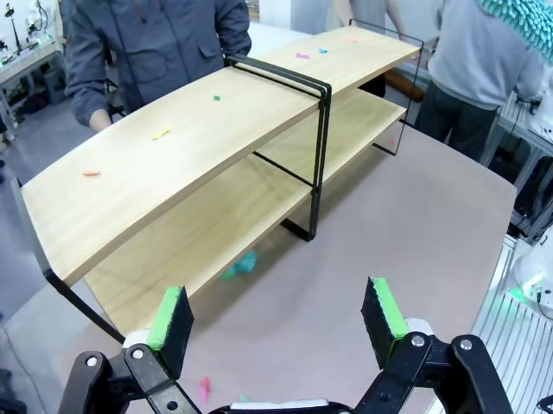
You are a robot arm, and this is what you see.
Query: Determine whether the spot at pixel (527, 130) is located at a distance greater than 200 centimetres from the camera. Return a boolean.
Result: False
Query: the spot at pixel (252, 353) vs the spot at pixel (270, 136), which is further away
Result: spot at pixel (252, 353)
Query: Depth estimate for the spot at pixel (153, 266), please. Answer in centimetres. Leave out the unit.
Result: 45.5
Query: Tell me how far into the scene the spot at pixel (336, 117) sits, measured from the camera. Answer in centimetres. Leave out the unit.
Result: 71.3
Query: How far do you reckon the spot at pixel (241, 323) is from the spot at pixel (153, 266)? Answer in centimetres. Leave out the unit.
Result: 20.4
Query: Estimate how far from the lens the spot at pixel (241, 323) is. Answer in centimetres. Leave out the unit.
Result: 55.8
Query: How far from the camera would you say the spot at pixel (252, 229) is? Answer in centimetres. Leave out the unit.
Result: 50.0
